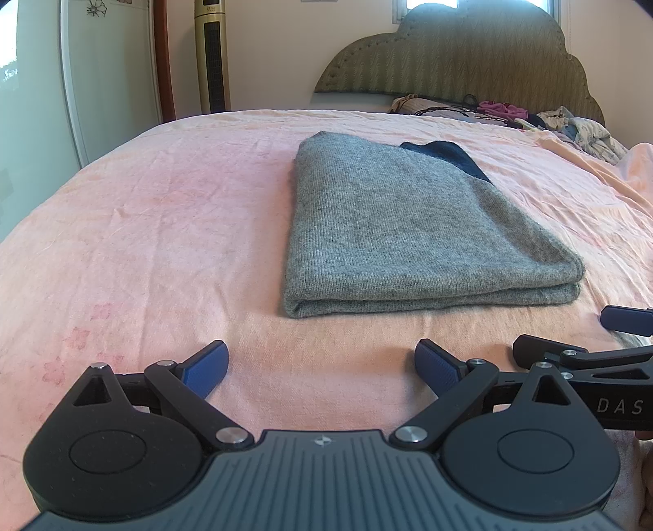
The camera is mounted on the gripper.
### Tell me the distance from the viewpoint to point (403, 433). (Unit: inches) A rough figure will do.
2

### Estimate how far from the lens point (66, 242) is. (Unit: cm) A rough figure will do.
22

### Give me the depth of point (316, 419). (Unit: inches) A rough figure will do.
5

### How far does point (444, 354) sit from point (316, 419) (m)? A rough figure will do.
0.06

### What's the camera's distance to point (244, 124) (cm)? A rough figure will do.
55

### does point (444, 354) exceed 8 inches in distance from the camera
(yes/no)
No

